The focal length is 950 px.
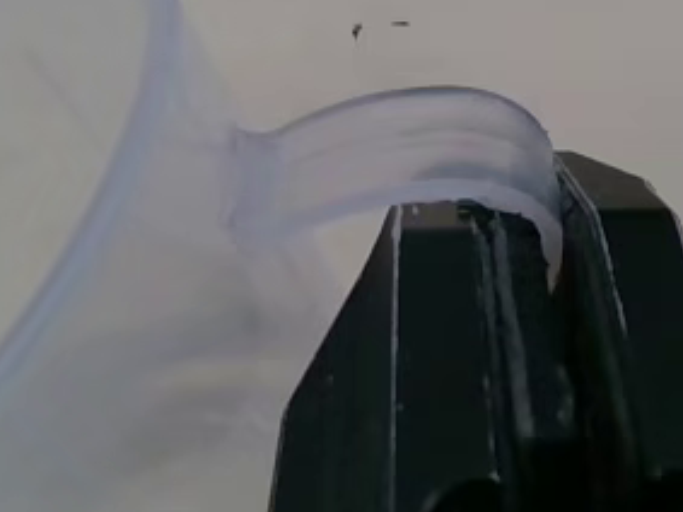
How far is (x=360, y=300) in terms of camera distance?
0.232 feet

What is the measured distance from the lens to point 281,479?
0.064m

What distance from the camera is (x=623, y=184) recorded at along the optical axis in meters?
0.077

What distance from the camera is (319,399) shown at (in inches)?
2.62

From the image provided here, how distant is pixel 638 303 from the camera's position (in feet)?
0.214

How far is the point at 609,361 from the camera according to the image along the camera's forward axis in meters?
0.063

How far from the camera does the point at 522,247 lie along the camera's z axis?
7.4 centimetres

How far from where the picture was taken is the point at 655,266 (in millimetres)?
68

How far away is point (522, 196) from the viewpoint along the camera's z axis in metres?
0.080
